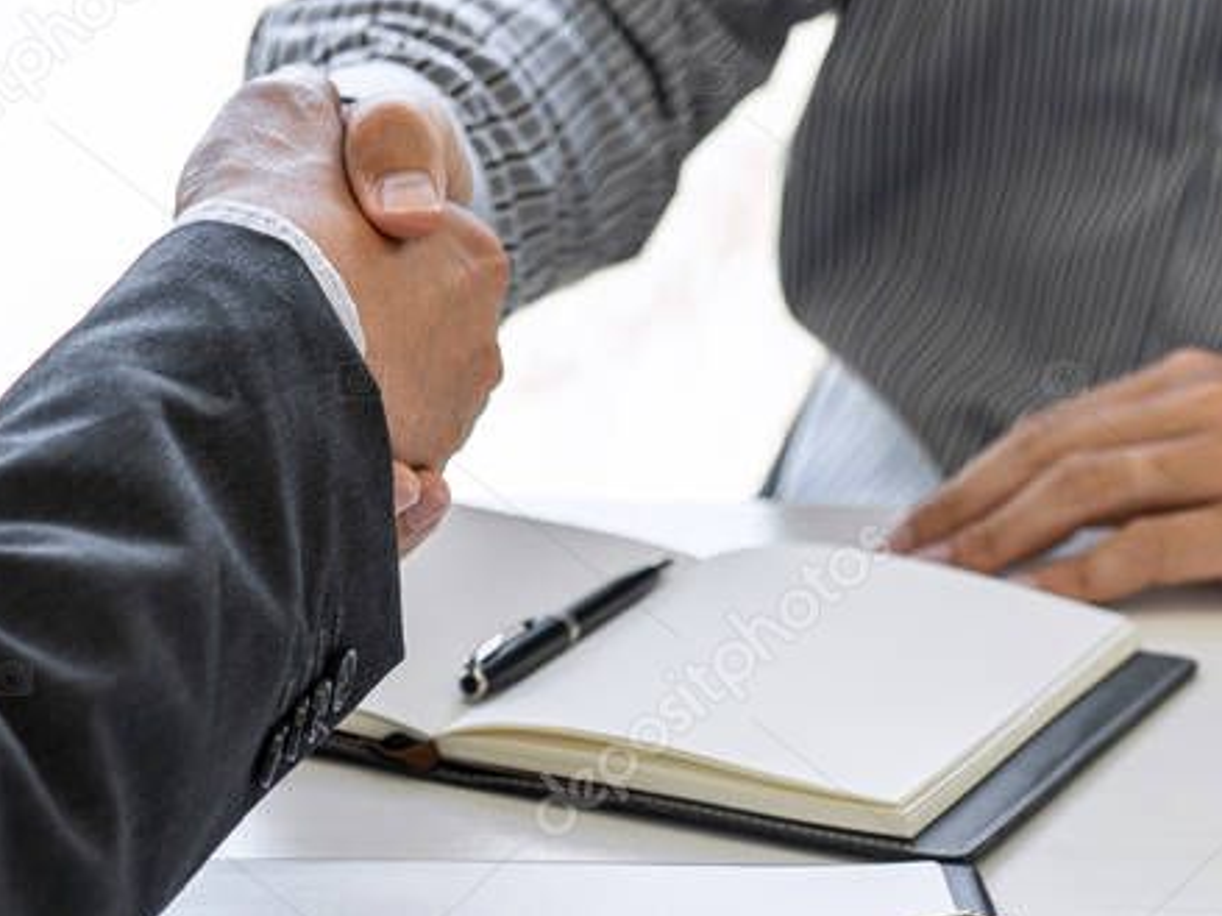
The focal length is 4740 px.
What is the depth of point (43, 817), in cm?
82.3
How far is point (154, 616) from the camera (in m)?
0.85
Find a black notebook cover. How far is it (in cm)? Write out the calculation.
Location: (933, 842)
Endpoints: (327, 747), (1189, 672)
Size in the image = sqrt((1189 - 327)**2 + (747 - 672)**2) = 865 px
True size ~ 19.5 cm
Distance = focal length * true size / size in the image = 4740 * 19.5 / 865 = 106.9 cm
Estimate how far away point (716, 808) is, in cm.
104.1
